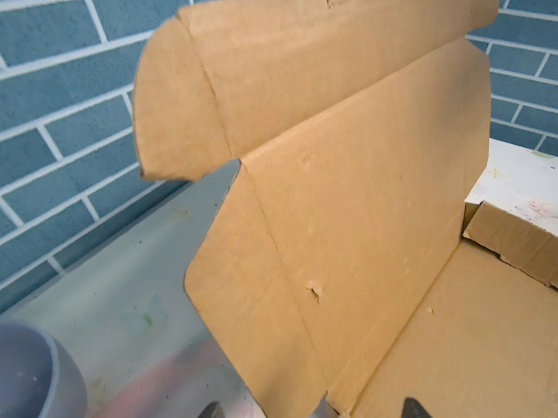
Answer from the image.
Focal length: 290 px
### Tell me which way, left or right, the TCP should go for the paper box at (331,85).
Relative to my fingers, the paper box at (331,85) is on my right.

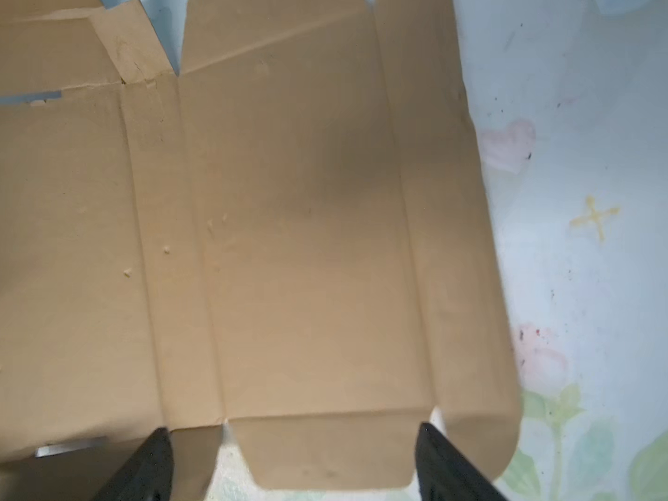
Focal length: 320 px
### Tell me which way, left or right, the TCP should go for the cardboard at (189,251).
Relative to my fingers, the cardboard at (189,251) is on my left.

